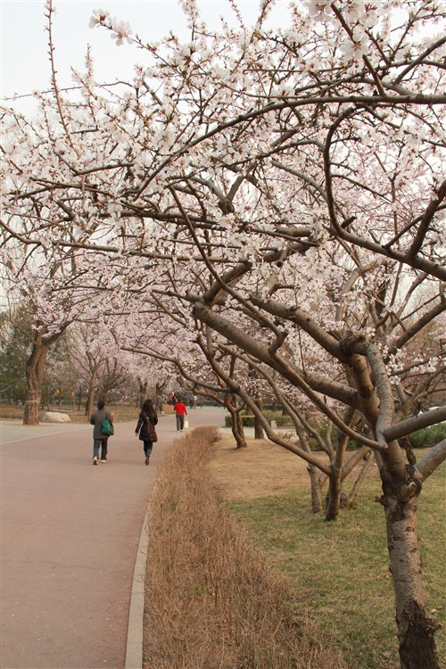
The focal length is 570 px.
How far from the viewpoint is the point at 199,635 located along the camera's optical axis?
12.3 ft

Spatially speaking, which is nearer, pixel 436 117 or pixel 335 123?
pixel 335 123

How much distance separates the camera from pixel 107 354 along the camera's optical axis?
27.3m

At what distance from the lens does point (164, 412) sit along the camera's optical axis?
5053 cm

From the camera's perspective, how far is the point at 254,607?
4336mm

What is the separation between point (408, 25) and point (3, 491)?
942cm

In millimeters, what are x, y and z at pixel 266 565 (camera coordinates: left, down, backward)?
(-414, 2205, -5441)

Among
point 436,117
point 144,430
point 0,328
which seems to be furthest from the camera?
point 0,328

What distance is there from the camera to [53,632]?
13.9 ft

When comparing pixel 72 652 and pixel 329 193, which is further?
pixel 72 652

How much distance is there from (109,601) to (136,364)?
90.9ft

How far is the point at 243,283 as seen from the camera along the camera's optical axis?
7.60 metres

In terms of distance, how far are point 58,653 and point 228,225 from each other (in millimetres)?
3162

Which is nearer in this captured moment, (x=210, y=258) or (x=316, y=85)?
(x=316, y=85)

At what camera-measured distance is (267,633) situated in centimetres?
388

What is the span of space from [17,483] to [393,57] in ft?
33.1

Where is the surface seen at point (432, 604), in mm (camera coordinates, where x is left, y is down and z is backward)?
(-1765, 2277, -4801)

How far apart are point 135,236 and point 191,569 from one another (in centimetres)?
295

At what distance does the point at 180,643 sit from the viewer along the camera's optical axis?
363 cm

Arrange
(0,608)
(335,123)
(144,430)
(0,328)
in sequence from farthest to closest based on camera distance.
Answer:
1. (0,328)
2. (144,430)
3. (0,608)
4. (335,123)

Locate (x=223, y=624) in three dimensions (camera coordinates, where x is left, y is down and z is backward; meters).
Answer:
(0.00, 2.04, -4.00)

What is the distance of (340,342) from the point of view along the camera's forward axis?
386 cm

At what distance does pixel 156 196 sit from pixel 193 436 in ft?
51.8
